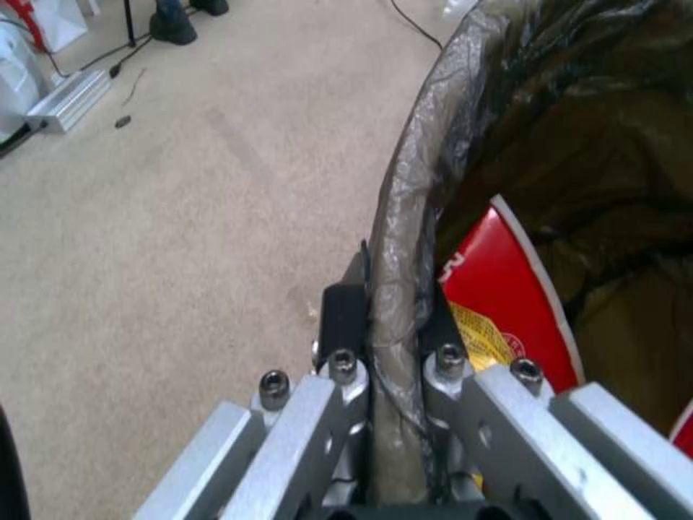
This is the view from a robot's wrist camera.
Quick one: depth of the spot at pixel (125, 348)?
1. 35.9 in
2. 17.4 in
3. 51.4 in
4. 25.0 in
4. 25.0 in

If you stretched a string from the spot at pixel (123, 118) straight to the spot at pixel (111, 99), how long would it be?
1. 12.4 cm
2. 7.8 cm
1. 12.4 cm

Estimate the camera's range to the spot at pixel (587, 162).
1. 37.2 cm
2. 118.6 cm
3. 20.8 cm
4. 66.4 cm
3. 20.8 cm

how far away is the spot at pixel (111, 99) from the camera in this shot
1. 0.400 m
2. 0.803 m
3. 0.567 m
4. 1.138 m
4. 1.138 m

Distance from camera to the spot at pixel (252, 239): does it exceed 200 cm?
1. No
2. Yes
1. No

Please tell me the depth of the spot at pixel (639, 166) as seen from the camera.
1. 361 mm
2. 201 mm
2. 201 mm

